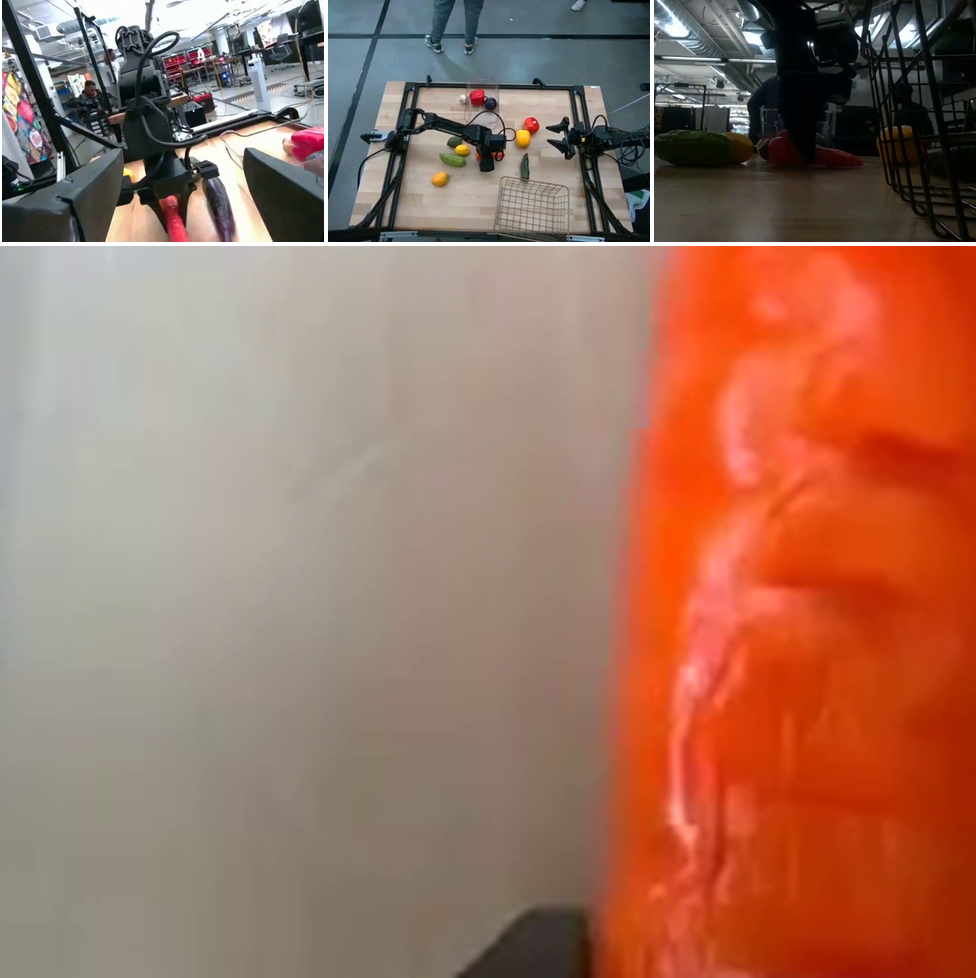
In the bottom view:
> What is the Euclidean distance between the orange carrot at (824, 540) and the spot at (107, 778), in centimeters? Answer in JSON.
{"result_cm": 5.3}
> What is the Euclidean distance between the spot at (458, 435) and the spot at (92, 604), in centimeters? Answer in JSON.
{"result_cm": 2.7}
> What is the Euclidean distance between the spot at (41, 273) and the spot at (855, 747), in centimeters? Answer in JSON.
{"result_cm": 6.2}
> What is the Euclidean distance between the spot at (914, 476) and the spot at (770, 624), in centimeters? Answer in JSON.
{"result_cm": 1.1}
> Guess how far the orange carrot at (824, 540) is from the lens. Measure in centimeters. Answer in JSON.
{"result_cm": 8.5}
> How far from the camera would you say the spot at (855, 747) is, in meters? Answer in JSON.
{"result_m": 0.083}
